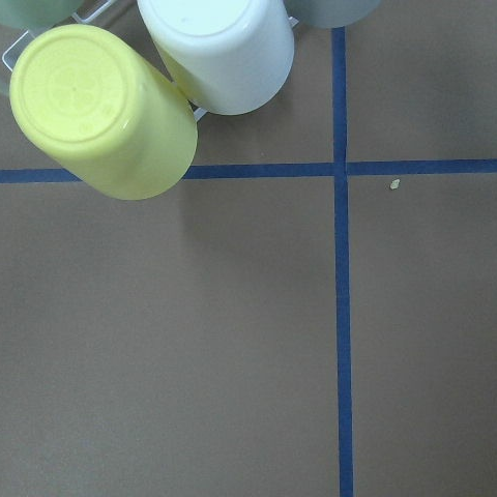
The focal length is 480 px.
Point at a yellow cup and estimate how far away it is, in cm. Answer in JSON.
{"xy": [93, 106], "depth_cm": 19.7}
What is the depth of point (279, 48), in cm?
23.5
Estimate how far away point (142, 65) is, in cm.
20.6
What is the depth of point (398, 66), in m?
0.349
